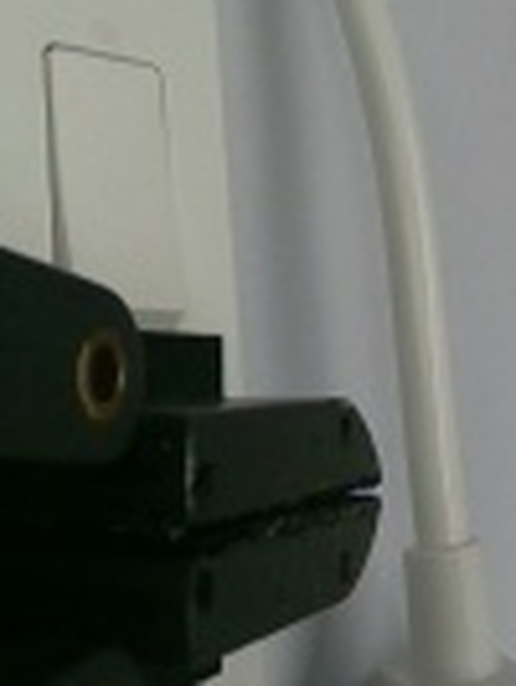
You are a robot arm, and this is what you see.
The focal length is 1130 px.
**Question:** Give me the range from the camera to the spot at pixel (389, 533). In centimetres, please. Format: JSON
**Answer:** {"answer_cm": 16.9}

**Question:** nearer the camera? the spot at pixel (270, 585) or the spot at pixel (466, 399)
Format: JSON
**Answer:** {"answer": "spot at pixel (270, 585)"}

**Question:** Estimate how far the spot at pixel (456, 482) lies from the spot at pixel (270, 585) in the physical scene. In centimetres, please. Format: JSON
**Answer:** {"answer_cm": 6.2}

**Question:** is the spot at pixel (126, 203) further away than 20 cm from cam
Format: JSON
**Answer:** {"answer": false}

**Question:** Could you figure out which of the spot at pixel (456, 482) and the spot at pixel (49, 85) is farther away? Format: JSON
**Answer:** {"answer": "spot at pixel (456, 482)"}

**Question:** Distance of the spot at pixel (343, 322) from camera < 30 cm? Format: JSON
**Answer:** {"answer": true}

